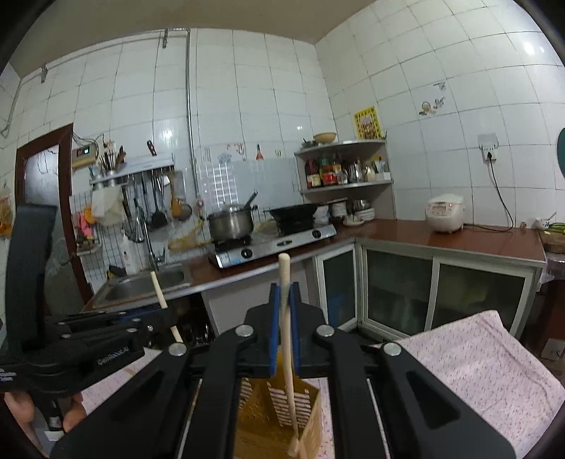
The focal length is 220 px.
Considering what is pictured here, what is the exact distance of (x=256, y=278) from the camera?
1.04 metres

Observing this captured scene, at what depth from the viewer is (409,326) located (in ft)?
3.35

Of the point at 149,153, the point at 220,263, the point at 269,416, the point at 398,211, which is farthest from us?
the point at 398,211

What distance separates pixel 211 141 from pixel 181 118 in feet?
0.95

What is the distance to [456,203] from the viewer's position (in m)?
0.87

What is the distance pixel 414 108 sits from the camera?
45.54 inches

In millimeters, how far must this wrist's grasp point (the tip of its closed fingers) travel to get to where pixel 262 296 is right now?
982

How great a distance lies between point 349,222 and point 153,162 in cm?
144.4

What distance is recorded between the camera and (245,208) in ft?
3.51

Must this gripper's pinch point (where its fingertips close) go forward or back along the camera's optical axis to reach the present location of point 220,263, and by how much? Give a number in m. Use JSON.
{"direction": "forward", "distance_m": 0.815}

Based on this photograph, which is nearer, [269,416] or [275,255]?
[269,416]

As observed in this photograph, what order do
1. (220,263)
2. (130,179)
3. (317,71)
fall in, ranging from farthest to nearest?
(317,71)
(130,179)
(220,263)

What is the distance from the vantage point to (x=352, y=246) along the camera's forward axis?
1.25m

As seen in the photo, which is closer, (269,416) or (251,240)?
(269,416)

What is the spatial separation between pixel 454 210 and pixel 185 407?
1242 mm

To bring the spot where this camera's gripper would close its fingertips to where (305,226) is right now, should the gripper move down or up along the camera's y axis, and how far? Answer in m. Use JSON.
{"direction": "up", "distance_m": 0.066}

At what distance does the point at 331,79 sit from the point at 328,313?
2046 mm

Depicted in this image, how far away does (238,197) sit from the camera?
58.67 inches

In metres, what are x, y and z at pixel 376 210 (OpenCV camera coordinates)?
(0.785, -0.183, 1.717)

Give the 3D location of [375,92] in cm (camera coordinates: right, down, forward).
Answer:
(75.0, -112.7, 138.2)

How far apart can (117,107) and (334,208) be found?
186.6 cm

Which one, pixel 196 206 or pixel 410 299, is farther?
pixel 196 206

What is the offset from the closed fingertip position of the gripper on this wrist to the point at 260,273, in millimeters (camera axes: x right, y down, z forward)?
(-104, 152, 836)

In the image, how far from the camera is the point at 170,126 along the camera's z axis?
1.21m

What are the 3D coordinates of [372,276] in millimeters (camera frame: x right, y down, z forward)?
(548, 275, 1244)

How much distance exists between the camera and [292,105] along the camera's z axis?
1.65m

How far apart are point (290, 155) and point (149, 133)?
1.09 m
